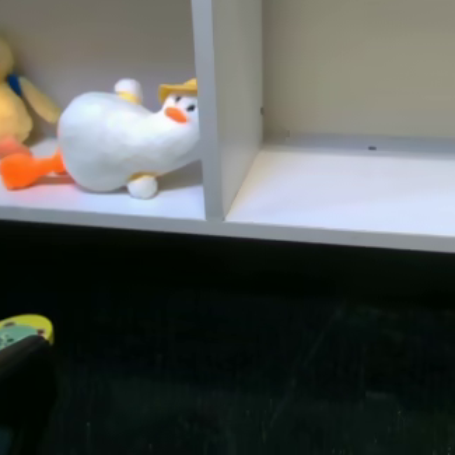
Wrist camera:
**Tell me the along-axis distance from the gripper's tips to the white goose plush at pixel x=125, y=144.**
9.5 inches.

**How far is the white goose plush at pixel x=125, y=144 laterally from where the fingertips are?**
Left by 4.5 inches.

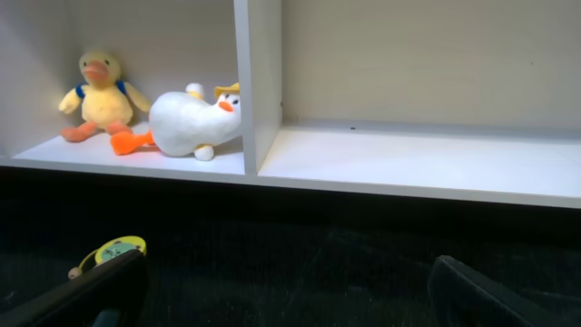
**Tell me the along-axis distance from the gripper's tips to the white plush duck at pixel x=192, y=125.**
9.5 inches.

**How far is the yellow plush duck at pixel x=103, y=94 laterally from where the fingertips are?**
Left by 10.5 inches.

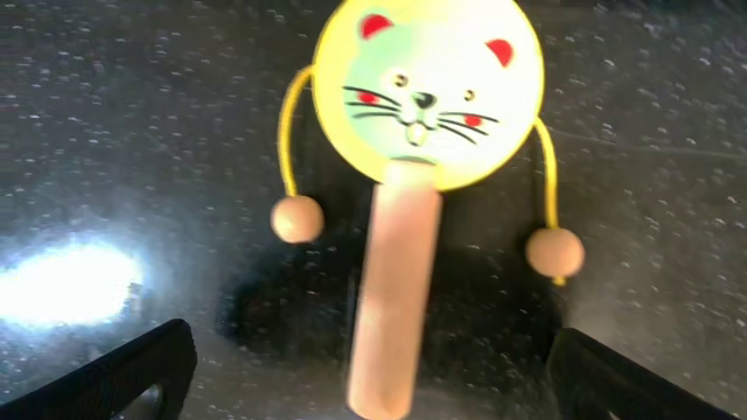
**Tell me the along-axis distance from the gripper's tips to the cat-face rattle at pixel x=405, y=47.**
0.3 inches.

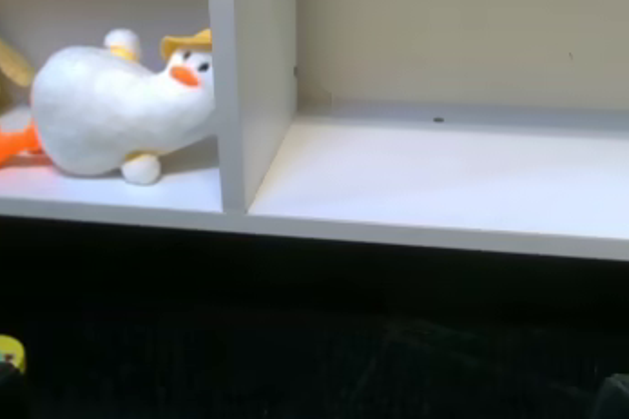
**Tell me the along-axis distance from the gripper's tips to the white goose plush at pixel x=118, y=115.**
9.5 inches.

